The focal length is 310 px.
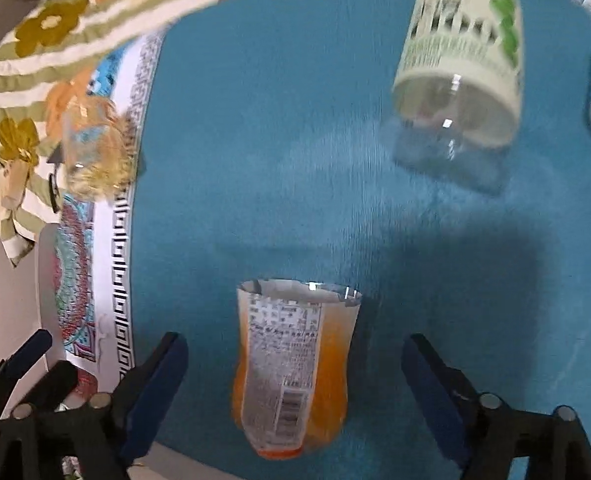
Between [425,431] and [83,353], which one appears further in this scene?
[83,353]

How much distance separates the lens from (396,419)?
0.491 feet

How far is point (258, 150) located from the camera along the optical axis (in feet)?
0.620

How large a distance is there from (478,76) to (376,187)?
8.5cm

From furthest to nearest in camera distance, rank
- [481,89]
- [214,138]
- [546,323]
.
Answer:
[214,138]
[546,323]
[481,89]

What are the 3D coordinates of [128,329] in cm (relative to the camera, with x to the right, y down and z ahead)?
(-14.5, 7.6, 22.8)

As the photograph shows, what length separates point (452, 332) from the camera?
5.63 inches

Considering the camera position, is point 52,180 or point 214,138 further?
point 52,180

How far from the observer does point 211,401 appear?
195 mm

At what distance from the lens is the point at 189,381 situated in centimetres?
20.3

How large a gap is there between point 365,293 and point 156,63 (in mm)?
269

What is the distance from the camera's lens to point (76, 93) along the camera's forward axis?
1.998 feet

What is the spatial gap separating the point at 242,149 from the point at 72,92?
2.701 feet

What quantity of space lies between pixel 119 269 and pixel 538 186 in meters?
0.312

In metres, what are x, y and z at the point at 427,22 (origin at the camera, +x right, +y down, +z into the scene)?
(0.058, -0.097, 0.099)

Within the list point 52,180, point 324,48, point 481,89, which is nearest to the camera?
point 481,89

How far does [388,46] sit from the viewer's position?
16.0cm

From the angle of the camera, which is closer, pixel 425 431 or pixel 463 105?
pixel 463 105

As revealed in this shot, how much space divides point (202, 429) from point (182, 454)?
0.046m

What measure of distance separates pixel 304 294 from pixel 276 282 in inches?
0.78

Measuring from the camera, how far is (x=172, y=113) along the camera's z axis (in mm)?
219

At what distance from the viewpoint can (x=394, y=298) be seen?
0.511ft

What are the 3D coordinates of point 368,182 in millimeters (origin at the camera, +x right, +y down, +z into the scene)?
(40, -32, 164)
